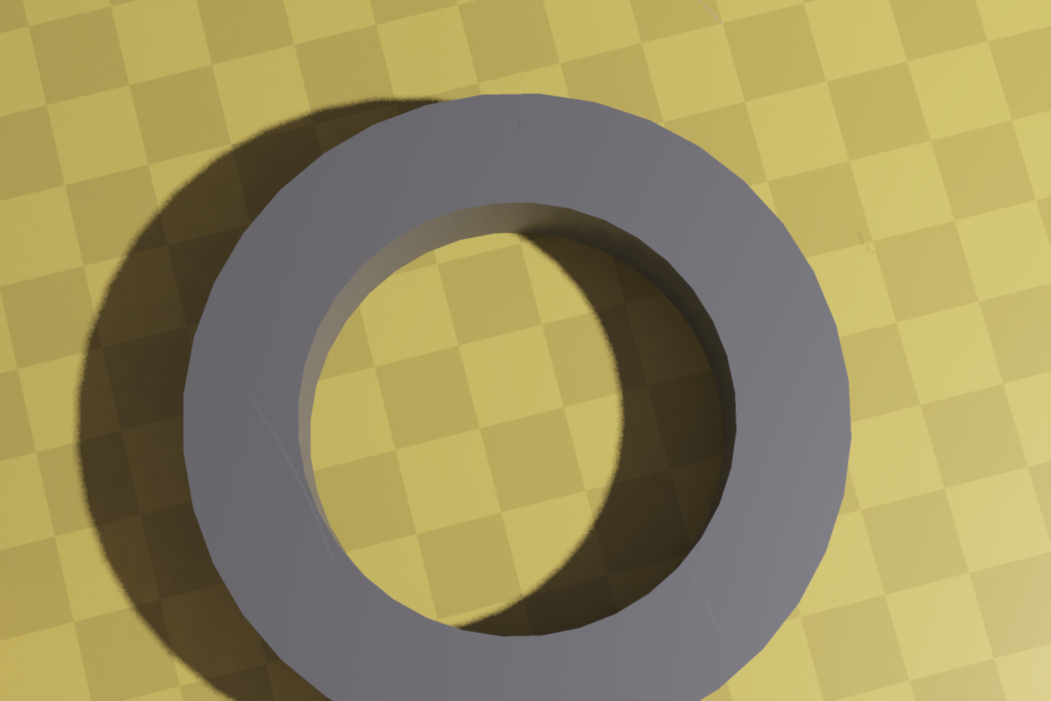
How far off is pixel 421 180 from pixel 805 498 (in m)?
0.087

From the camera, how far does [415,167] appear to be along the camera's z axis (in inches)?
15.35

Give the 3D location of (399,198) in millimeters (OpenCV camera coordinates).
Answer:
(-22, -27, 389)

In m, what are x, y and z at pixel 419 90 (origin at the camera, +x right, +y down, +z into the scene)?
(-0.020, -0.049, 0.417)

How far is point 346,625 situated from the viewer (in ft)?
1.234

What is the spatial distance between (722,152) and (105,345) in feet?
0.395

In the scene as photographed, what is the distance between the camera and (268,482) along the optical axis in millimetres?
380

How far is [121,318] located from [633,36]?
110 mm

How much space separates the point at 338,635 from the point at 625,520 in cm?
6.0

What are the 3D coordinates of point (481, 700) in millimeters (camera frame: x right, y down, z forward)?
(-7, 59, 374)

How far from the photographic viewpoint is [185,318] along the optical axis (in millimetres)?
409

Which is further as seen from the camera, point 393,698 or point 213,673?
point 213,673

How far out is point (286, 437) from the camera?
38.1 cm

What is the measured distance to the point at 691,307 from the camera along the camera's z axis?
39.7 centimetres

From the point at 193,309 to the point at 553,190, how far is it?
7.3 centimetres

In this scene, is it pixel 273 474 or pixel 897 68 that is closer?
pixel 273 474

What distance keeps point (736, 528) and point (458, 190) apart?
0.076 meters

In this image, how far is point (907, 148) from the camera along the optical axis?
416 mm

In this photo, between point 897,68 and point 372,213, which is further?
point 897,68

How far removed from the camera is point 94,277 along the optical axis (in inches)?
16.16

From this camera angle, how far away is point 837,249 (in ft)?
1.353
